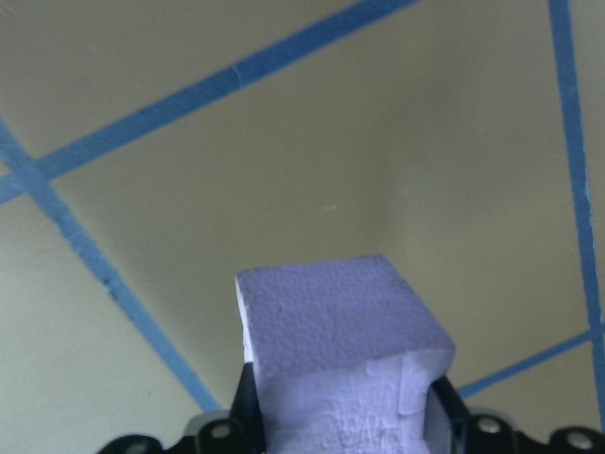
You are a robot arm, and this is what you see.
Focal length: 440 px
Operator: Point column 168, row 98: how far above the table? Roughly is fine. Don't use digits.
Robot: Zero centimetres.
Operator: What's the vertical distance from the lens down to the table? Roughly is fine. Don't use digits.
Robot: Twenty centimetres.
